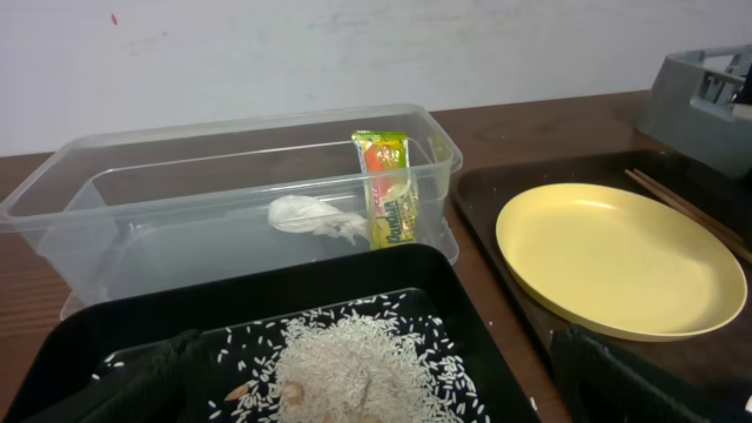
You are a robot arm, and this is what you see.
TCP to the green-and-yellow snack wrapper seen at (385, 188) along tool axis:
183 millimeters.
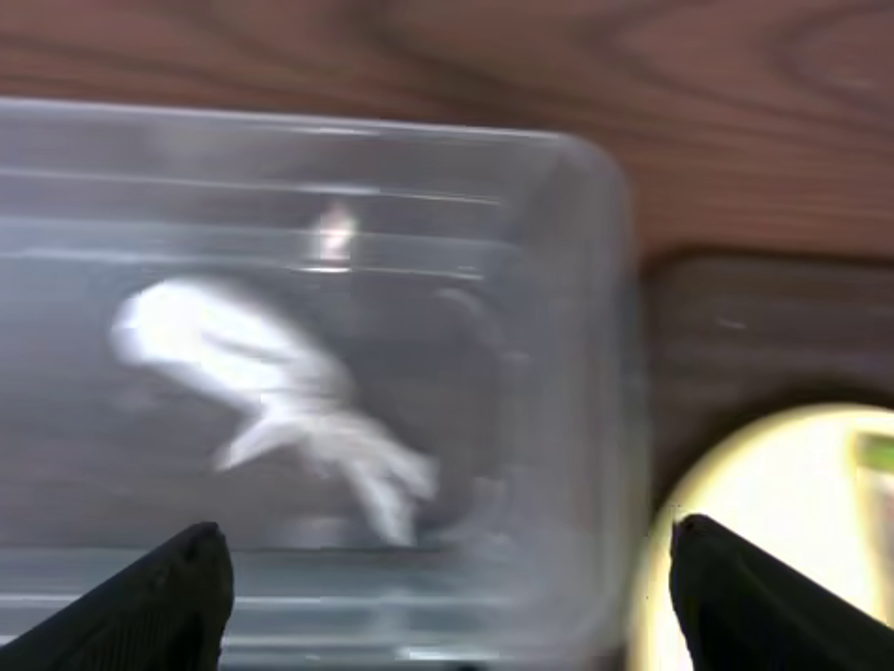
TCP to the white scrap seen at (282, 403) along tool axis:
117 millimeters.
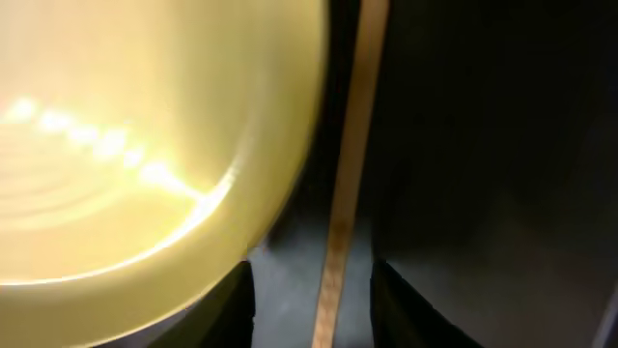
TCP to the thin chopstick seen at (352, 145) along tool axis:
16 millimeters.
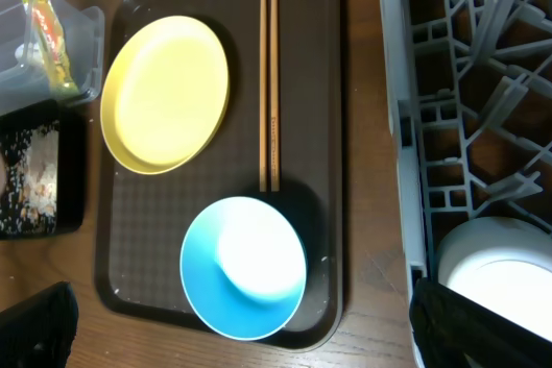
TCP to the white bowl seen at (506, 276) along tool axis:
59 millimeters.
